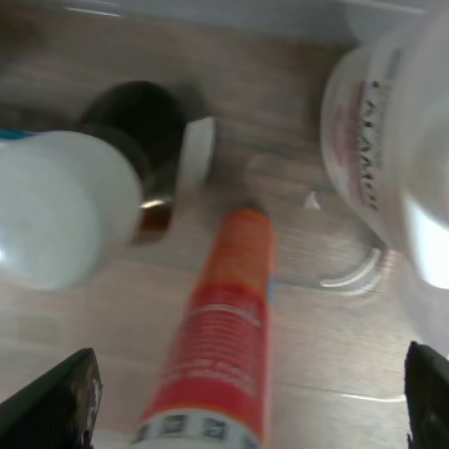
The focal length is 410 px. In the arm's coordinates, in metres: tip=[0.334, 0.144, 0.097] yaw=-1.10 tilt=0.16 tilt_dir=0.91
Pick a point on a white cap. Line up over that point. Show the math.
White cap: pixel (54, 195)
Where the gripper would land: (253, 232)
Offset right in the image ≈ -0.033 m
Offset up in the image ≈ 0.044 m
Image right, in the arm's axes = (cos(yaw), sin(yaw)) = (cos(-1.10), sin(-1.10)) = (0.454, -0.891)
Image up, in the arm's axes = (-sin(yaw), cos(yaw)) = (0.891, 0.454)
Move = offset right · image right + offset up · image up = -0.033 · (0.454, -0.891) + 0.044 · (0.891, 0.454) = (0.024, 0.049) m
Goal = tip + move = (0.334, 0.144) + (0.024, 0.049) = (0.358, 0.193) m
Length of the move = √(0.024² + 0.049²) = 0.055 m
Lined up before the move (within 0.02 m)? 0.055 ≥ 0.02, so no
